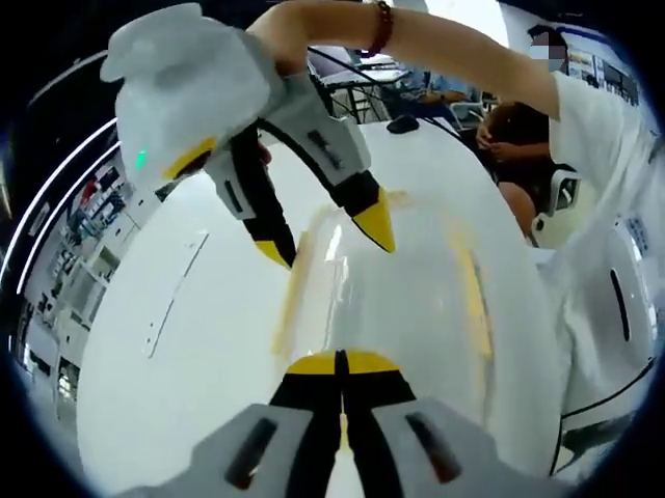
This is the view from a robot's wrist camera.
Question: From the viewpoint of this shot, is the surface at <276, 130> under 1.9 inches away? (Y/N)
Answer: N.

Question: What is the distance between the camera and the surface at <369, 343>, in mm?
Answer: I'd say 185 millimeters.

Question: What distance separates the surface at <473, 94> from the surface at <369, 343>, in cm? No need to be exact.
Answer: Roughly 168 centimeters in a straight line.

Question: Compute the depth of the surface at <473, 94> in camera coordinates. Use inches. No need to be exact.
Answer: About 40 inches from the camera.

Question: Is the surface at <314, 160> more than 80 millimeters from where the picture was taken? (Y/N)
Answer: Y.

